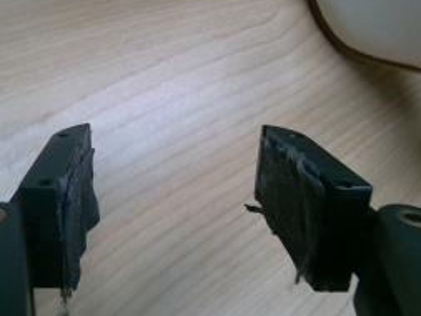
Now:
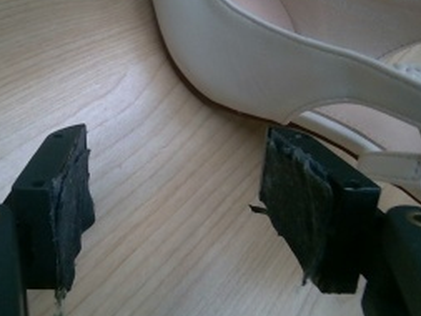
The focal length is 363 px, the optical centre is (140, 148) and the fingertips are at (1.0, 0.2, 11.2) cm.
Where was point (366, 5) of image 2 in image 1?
out of view
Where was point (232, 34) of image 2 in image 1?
out of view
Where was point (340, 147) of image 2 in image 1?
out of view
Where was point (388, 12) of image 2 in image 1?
out of view
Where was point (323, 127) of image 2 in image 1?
out of view
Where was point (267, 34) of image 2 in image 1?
out of view
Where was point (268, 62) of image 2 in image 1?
out of view
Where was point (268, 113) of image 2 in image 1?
[405, 57]
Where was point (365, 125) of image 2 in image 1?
out of view
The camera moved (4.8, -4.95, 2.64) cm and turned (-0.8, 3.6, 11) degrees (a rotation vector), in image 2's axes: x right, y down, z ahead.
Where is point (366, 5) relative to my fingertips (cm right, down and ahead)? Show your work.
Same point in image 1: out of view, so can't triangulate
Depth ~ 15.0 cm
Right of the camera ~ 9.5 cm
Down from the camera ~ -6.0 cm
From the fingertips = (right, down, depth) - fingertips = (9.5, -6.0, 15.0) - (1.0, 0.2, 11.2) = (8.5, -6.2, 3.8) cm
Is that point where the fingertips would close? no
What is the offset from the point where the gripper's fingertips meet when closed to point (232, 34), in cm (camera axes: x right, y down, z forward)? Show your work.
Same point in image 1: out of view, so can't triangulate
Depth ~ 13.2 cm
Right of the camera = (x - centre x) * depth / focal length = (232 - 140) * 13.2 / 363 = 3.3 cm
Down from the camera = (y - centre y) * depth / focal length = (34 - 148) * 13.2 / 363 = -4.1 cm
From the fingertips = (right, down, depth) - fingertips = (3.3, -4.1, 13.2) - (1.0, 0.2, 11.2) = (2.3, -4.3, 2.0) cm
Is that point where the fingertips would close? no
